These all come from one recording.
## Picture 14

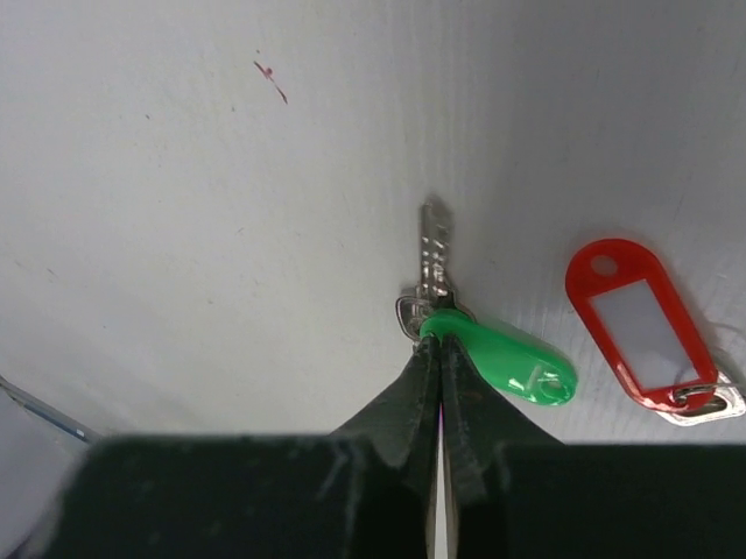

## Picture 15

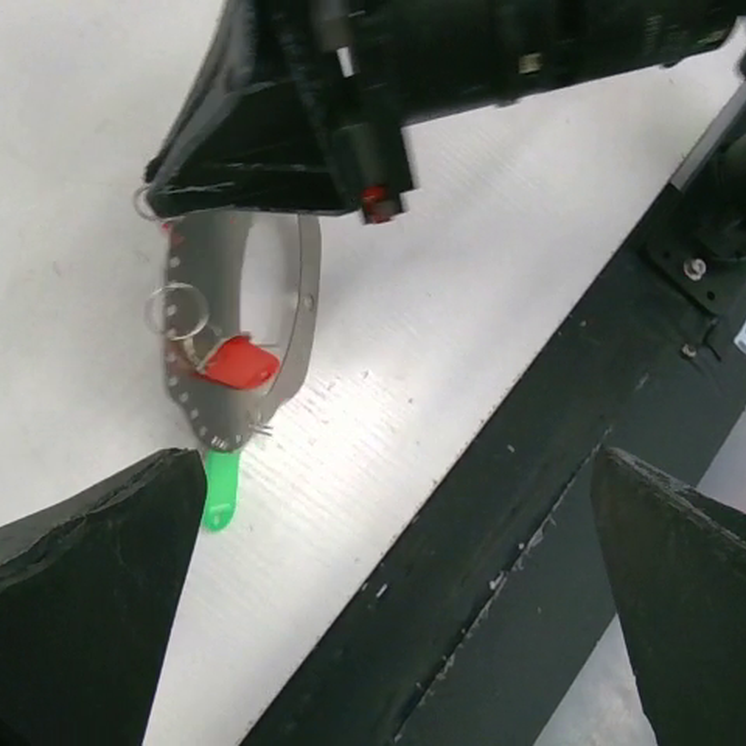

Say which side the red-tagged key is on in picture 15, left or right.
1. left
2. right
1
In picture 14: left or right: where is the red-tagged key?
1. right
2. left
1
